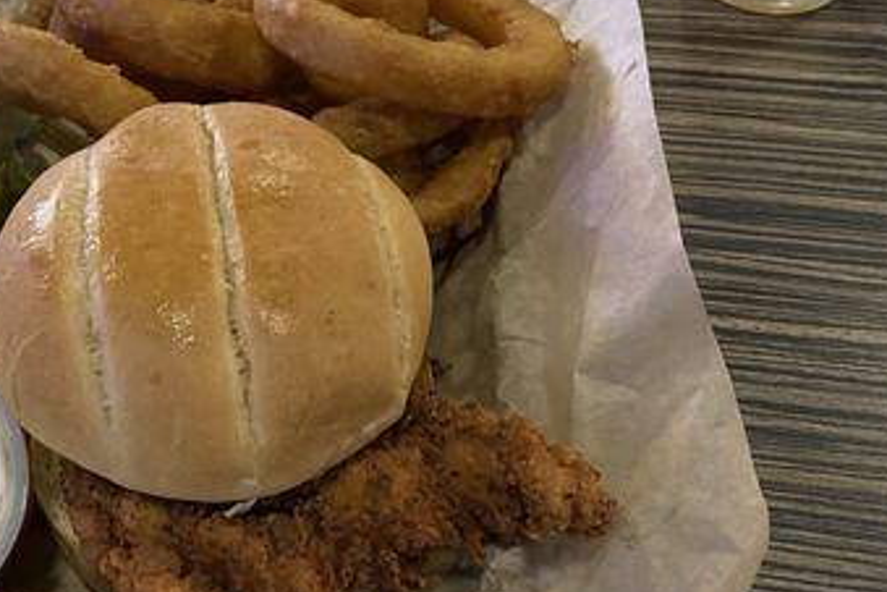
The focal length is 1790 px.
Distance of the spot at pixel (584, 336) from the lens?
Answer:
0.46 m
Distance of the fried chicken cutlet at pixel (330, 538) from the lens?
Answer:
0.42 m
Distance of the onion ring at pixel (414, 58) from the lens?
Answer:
0.48 m
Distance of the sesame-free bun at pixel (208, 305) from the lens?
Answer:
0.41 m
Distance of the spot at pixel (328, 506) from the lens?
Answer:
0.42 m
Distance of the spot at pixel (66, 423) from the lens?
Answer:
0.41 m
